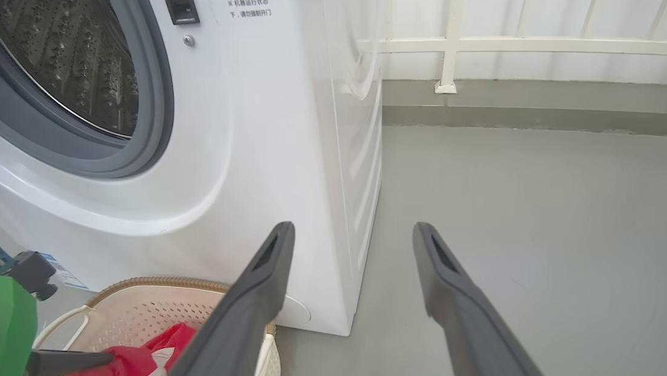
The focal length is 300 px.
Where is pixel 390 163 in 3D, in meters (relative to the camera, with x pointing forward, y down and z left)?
(0.760, -0.061, -0.144)

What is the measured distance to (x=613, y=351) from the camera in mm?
383

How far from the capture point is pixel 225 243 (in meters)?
0.338

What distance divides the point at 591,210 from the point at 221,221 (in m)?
0.698

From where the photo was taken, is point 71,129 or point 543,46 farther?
point 543,46

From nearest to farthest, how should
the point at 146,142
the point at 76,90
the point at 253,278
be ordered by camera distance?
the point at 253,278
the point at 146,142
the point at 76,90

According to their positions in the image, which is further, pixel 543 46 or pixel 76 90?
pixel 543 46

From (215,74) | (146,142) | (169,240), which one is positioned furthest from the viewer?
(169,240)

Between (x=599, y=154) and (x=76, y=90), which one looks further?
(x=599, y=154)

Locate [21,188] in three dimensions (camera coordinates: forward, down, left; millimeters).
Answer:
(385, 1, 411)

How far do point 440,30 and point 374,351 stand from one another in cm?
85.1

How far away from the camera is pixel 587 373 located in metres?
0.368

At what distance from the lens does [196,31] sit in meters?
0.209

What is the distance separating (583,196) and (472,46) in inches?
18.97

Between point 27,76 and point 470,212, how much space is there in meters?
0.749

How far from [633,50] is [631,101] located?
13.9 centimetres

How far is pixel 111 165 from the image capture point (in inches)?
12.82

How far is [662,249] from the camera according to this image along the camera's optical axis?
49.1 cm

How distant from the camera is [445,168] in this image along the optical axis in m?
0.733

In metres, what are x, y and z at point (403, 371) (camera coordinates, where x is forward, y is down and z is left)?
(0.402, 0.247, -0.093)

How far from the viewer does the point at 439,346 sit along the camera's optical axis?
1.379ft

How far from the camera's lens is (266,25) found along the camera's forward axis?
178mm

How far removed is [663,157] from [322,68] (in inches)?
37.27
